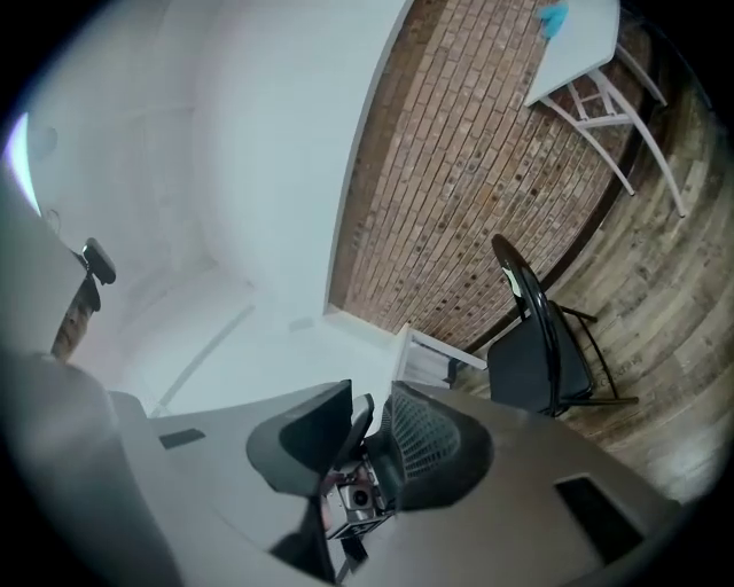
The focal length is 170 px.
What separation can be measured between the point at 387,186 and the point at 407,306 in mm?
867

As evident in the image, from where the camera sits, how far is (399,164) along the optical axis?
770 mm

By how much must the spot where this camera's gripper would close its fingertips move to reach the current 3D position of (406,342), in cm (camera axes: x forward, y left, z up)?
(96.5, -23.8, -23.7)

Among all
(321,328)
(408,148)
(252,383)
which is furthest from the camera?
(321,328)

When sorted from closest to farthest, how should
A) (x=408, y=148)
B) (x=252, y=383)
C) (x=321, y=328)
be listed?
(x=408, y=148)
(x=252, y=383)
(x=321, y=328)

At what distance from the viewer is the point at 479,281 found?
100.3 centimetres

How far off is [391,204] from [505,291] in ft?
3.009

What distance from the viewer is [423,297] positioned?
1.233m

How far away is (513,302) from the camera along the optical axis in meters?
0.989

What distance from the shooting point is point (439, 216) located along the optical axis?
86.5 cm

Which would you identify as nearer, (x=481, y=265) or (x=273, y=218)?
(x=481, y=265)

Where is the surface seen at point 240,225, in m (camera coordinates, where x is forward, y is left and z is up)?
(1.211, 1.117, 0.616)

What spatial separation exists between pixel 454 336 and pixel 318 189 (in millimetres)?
1465

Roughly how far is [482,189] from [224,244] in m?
2.230

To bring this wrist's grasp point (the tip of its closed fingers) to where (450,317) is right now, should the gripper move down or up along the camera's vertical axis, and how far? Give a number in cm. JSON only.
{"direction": "down", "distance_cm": 10.1}

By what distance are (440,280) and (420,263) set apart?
0.185 m

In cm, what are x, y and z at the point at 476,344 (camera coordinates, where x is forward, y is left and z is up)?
(132.9, -91.7, -41.2)

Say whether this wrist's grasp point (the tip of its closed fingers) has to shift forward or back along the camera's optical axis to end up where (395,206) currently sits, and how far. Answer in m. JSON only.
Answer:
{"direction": "forward", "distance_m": 0.813}

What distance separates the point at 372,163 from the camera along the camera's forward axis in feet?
2.645

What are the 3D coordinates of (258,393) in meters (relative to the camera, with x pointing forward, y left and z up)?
(1.025, 0.811, -0.703)

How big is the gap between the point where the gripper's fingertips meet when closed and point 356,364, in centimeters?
136.5

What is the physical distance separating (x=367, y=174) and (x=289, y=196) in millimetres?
497

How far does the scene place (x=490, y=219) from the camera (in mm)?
772

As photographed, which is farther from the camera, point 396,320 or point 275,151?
point 396,320

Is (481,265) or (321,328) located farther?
(321,328)

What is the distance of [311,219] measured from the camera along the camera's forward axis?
985 millimetres

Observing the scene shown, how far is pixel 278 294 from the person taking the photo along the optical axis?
1597 mm
